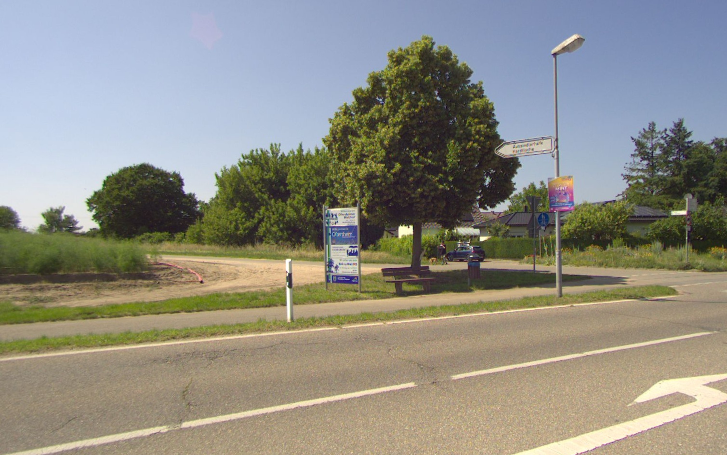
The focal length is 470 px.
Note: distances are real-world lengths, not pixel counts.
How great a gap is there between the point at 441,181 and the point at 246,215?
4218 centimetres

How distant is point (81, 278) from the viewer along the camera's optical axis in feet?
54.8

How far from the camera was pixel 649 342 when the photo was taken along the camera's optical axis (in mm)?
6747

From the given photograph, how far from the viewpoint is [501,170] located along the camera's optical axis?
68.7 feet

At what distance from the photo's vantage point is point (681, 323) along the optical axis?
8326 millimetres

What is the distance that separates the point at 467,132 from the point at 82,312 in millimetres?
13887

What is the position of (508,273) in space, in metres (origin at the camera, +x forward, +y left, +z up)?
(20.02, -6.03, -1.86)

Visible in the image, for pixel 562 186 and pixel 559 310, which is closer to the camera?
pixel 559 310

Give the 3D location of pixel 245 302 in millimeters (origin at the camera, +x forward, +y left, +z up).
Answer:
(12522, 3146, -1907)

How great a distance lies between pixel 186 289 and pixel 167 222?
69.4 m

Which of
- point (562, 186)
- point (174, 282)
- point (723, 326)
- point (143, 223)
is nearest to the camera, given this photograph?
point (723, 326)

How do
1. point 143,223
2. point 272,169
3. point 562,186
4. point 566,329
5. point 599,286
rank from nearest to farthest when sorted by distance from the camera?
point 566,329 → point 562,186 → point 599,286 → point 272,169 → point 143,223

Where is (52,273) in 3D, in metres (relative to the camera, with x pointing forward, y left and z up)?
(16.51, 11.03, -1.56)

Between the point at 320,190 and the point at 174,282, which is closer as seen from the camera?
the point at 174,282

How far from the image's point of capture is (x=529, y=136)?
12871 millimetres

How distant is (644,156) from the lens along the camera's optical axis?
81.4 meters

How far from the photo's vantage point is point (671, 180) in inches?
2875

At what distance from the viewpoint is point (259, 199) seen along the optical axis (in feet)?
188

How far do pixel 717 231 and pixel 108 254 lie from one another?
44.4 metres

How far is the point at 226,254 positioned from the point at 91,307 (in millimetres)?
20657

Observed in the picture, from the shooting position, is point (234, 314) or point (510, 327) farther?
point (234, 314)

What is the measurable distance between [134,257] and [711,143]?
9288 centimetres

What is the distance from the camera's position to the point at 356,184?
56.0 feet
